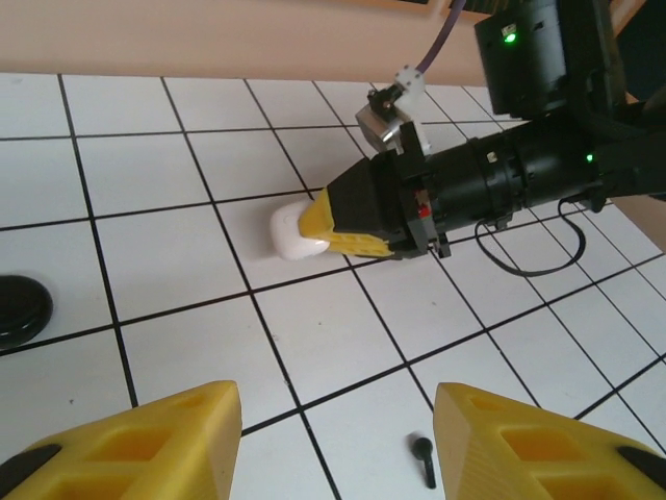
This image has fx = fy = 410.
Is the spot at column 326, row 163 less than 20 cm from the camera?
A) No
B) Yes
A
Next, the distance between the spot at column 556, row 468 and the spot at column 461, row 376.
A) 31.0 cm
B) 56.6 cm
A
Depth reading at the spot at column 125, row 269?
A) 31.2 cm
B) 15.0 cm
A
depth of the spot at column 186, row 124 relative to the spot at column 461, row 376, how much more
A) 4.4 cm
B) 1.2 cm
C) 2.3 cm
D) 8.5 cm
D
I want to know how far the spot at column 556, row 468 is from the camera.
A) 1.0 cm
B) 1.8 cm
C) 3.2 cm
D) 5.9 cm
D
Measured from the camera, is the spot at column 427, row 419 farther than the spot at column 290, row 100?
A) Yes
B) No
B
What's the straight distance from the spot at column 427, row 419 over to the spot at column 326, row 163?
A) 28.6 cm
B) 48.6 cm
A
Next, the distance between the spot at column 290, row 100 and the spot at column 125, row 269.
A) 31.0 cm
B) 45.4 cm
A
